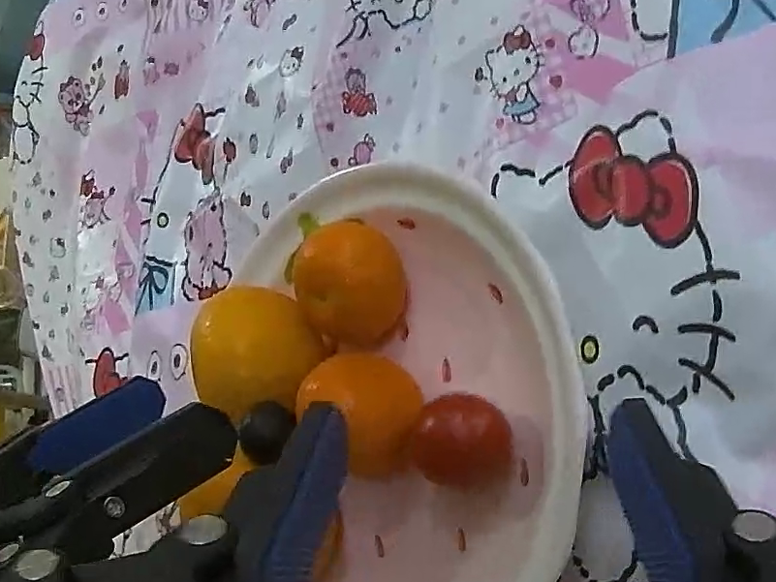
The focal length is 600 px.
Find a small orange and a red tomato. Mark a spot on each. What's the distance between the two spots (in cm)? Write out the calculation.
Small orange: pixel (378, 398), depth: about 18.6 cm
Red tomato: pixel (458, 442), depth: about 17.2 cm
Offset in the image plane: about 2.8 cm
Depth offset = 18.6 - 17.2 = 1.4 cm
Straight-line distance = sqrt(offset in the image plane^2 + depth offset^2) = sqrt(2.8^2 + 1.4^2) = 3.1 cm
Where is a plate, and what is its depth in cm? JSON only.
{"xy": [442, 577], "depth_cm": 18.4}
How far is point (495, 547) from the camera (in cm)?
17.4
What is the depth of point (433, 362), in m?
0.212
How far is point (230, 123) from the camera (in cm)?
30.3
